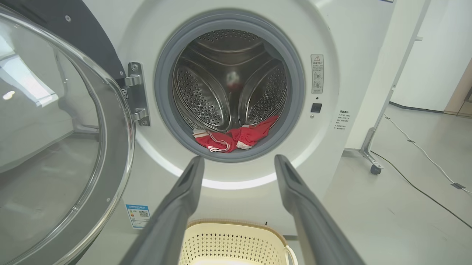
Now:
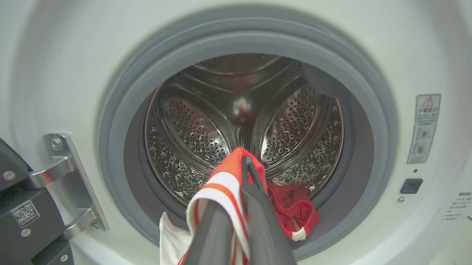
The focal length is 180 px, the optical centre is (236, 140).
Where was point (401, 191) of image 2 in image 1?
[311, 111]
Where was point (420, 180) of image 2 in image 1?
[320, 104]
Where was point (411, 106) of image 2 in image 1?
[308, 60]
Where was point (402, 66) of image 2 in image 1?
[300, 40]
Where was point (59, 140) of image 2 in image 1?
[137, 66]
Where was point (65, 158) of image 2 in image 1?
[138, 75]
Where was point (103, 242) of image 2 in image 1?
[145, 137]
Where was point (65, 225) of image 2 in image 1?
[132, 115]
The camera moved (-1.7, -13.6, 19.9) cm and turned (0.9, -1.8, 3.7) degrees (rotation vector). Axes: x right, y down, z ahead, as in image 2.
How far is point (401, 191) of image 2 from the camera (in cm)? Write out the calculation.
Match in image 1: (311, 111)
Lens distortion: too large to triangulate
Estimated depth ≈ 20.3 cm
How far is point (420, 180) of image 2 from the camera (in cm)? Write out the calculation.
Match in image 1: (320, 104)
Lens distortion: too large to triangulate
Estimated depth ≈ 19.4 cm
